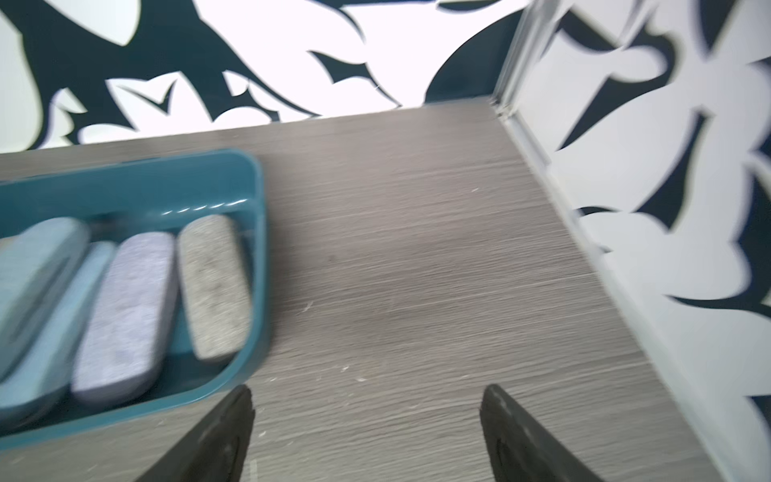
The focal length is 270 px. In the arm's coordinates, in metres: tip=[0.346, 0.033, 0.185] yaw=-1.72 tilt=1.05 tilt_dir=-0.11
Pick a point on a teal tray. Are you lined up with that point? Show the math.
Teal tray: at (137, 196)
Where the gripper would land if lowered vertically: (388, 420)
Gap right in the picture: about -0.298 m
Gap up in the picture: about 0.210 m
Picture right, in the arm's axes = (cos(yaw), sin(yaw)) = (cos(-1.72), sin(-1.72)) = (-0.149, -0.989)
Picture up, in the arm's axes = (-sin(yaw), cos(yaw)) = (0.989, -0.149)
Move = gap right * picture right + gap up * picture up = -0.298 * (-0.149, -0.989) + 0.210 * (0.989, -0.149) = (0.252, 0.263) m
New position = tip + move = (0.346, 0.033) + (0.252, 0.263) = (0.598, 0.296) m
Length of the move = sqrt(0.252^2 + 0.263^2) = 0.364 m
Lined up (within 0.02 m)? 0.364 >= 0.02, so no
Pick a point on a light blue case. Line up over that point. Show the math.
Light blue case: at (62, 239)
Where the gripper would land if lowered vertically: (388, 420)
Gap right in the picture: about -0.304 m
Gap up in the picture: about 0.129 m
Picture right, in the arm's axes = (cos(yaw), sin(yaw)) = (cos(-1.72), sin(-1.72)) = (-0.149, -0.989)
Picture up, in the arm's axes = (-sin(yaw), cos(yaw)) = (0.989, -0.149)
Move = gap right * picture right + gap up * picture up = -0.304 * (-0.149, -0.989) + 0.129 * (0.989, -0.149) = (0.173, 0.281) m
New position = tip + move = (0.346, 0.033) + (0.173, 0.281) = (0.519, 0.314) m
Length of the move = sqrt(0.173^2 + 0.281^2) = 0.330 m
Lined up before the move (within 0.02 m)? 0.330 >= 0.02, so no
